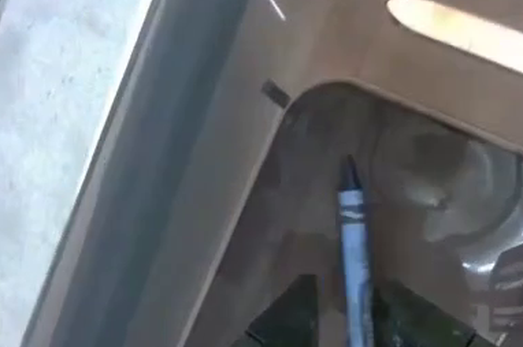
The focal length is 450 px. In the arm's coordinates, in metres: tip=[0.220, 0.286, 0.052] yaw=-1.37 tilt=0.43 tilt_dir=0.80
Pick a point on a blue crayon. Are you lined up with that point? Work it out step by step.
Blue crayon: at (353, 283)
Spot straight below the gripper: (373, 271)
Gap right in the picture ≈ -0.005 m
Gap up in the picture ≈ -0.003 m
Picture right, in the arm's axes = (cos(yaw), sin(yaw)) = (cos(-1.37), sin(-1.37)) = (0.199, -0.980)
Picture up, in the arm's axes = (-sin(yaw), cos(yaw)) = (0.980, 0.199)
Move = gap right × picture right + gap up × picture up = -0.005 × (0.199, -0.980) + (-0.003) × (0.980, 0.199) = (-0.004, 0.004) m
Goal = tip + move = (0.220, 0.286) + (-0.004, 0.004) = (0.216, 0.290) m
Length of the move = √((-0.004)² + 0.004²) = 0.006 m
Lined up (within 0.02 m)? 0.006 < 0.02, so yes
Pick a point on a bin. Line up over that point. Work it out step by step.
Bin: at (207, 174)
Spot straight below the gripper: (373, 271)
Gap right in the picture ≈ -0.064 m
Gap up in the picture ≈ 0.036 m
Picture right, in the arm's axes = (cos(yaw), sin(yaw)) = (cos(-1.37), sin(-1.37)) = (0.199, -0.980)
Picture up, in the arm's axes = (-sin(yaw), cos(yaw)) = (0.980, 0.199)
Move = gap right × picture right + gap up × picture up = -0.064 × (0.199, -0.980) + 0.036 × (0.980, 0.199) = (0.023, 0.070) m
Goal = tip + move = (0.220, 0.286) + (0.023, 0.070) = (0.243, 0.356) m
Length of the move = √(0.023² + 0.070²) = 0.074 m
Already lined up (within 0.02 m)? 0.074 ≥ 0.02, so no
